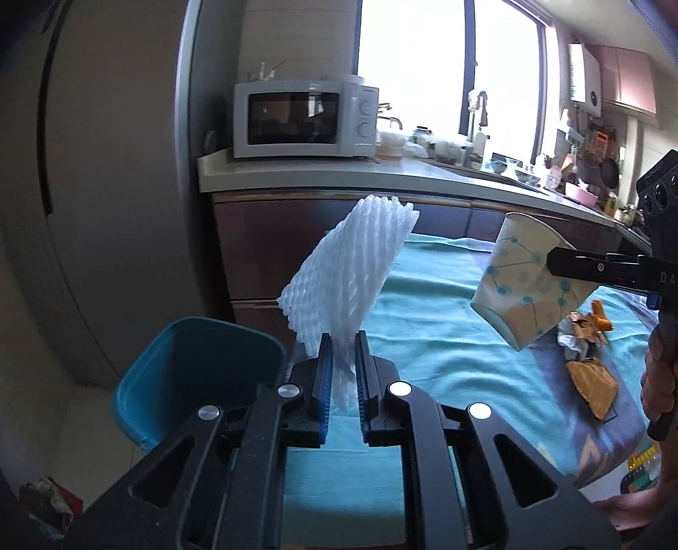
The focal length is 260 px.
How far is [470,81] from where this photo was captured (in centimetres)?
104.2

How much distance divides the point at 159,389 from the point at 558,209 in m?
1.316

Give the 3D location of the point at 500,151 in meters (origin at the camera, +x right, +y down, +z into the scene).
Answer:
(1.025, -0.791, 1.324)

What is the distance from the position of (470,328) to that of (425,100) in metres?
1.315

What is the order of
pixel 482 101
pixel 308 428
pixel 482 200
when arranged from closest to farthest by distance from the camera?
pixel 308 428
pixel 482 200
pixel 482 101

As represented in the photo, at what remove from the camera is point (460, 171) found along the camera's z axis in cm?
106.0

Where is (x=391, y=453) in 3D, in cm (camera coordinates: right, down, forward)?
(3.4, 12.4, 14.7)

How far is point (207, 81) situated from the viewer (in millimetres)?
490

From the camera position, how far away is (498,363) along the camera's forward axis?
0.711ft

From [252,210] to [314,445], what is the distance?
60.9 cm

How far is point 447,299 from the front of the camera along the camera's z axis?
12.15 inches

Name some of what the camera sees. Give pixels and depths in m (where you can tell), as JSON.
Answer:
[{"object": "white foam fruit net", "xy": [348, 271]}, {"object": "counter", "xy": [382, 174], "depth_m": 0.609}, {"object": "microwave", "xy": [303, 119], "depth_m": 0.675}, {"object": "blue trash bin", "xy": [191, 372], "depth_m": 0.326}, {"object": "cup", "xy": [526, 284]}]

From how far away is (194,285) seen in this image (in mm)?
568

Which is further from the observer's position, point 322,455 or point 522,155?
point 522,155

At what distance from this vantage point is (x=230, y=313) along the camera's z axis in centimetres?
76.9

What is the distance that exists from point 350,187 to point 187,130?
419 millimetres

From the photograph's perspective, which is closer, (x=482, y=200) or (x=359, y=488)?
(x=359, y=488)

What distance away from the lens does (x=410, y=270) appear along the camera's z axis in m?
0.360
